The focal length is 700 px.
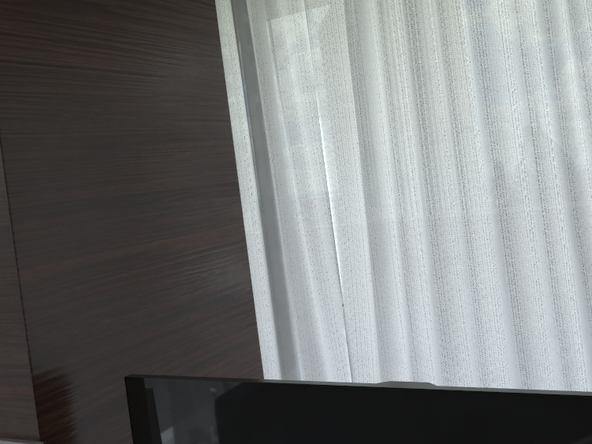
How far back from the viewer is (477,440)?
111 cm

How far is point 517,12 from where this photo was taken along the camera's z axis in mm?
2259

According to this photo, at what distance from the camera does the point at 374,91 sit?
2.57 meters

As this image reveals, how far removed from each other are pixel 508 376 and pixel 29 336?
171 cm

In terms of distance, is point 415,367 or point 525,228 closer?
point 525,228

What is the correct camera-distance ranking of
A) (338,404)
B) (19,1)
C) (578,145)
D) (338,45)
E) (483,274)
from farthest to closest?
(338,45) → (483,274) → (578,145) → (19,1) → (338,404)

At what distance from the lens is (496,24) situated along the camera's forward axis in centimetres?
234

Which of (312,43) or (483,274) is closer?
(483,274)

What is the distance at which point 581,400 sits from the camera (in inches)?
40.2

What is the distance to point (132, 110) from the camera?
5.52 feet

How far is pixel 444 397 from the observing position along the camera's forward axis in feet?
3.69

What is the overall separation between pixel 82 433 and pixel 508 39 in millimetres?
1799

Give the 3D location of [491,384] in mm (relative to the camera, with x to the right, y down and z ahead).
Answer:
(689, 571, 2481)

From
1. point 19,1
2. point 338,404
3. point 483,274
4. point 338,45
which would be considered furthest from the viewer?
point 338,45

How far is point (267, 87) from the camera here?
9.04ft

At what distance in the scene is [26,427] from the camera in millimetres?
1411

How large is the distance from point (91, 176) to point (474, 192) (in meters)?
1.40

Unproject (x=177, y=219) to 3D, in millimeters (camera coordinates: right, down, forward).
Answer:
(-305, -7, 1799)

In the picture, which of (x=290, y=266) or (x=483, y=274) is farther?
(x=290, y=266)

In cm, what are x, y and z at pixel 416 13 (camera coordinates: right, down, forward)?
(42, -74, 242)

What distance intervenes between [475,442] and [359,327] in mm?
1613

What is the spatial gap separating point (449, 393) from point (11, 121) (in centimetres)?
98

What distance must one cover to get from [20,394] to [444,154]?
5.36 feet
